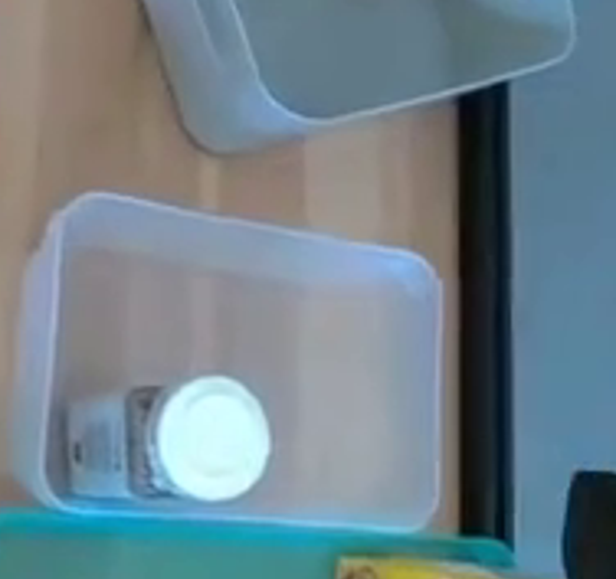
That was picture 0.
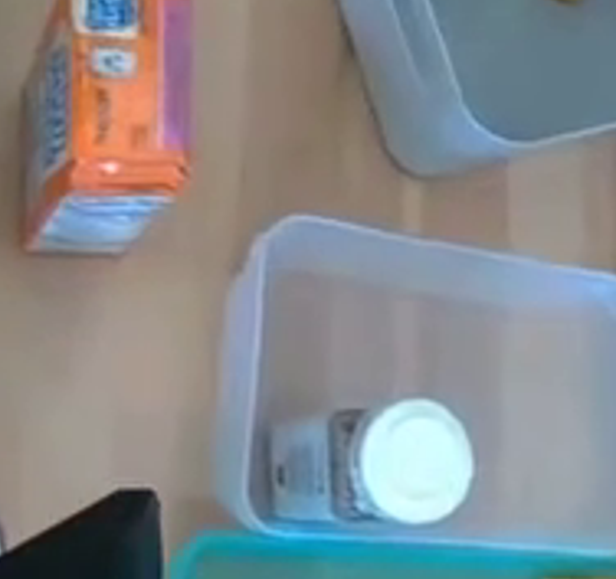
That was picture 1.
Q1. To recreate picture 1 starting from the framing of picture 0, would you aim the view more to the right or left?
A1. left

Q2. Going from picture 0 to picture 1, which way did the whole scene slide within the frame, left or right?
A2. right

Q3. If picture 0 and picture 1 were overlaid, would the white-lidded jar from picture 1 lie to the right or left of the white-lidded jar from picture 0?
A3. right

